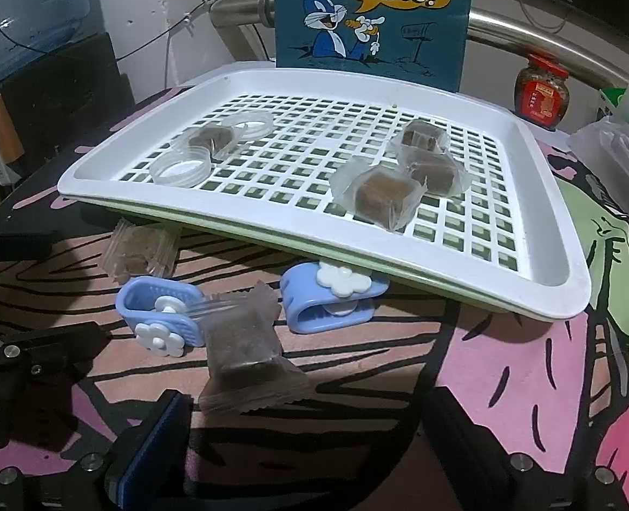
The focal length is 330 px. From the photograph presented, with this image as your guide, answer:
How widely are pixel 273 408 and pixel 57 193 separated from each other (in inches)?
10.99

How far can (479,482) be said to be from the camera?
0.197 feet

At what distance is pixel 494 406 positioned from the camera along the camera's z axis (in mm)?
110

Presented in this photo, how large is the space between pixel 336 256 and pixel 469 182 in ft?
0.381

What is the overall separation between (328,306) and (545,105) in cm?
46.3

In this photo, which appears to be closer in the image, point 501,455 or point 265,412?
point 501,455

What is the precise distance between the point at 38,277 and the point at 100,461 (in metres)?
0.169

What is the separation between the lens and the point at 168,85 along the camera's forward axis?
49.7cm

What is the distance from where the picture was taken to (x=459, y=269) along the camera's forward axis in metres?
0.114

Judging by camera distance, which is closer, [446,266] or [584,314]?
[446,266]

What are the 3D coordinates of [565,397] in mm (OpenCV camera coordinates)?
(116, 59, 109)

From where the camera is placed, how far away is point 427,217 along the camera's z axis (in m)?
0.175

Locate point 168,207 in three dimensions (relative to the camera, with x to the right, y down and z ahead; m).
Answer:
(-0.066, -0.023, 0.140)

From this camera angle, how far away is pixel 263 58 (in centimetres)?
69.2

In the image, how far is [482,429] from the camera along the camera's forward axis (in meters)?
0.077

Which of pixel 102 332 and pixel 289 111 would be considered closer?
pixel 102 332

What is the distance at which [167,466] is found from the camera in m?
0.076
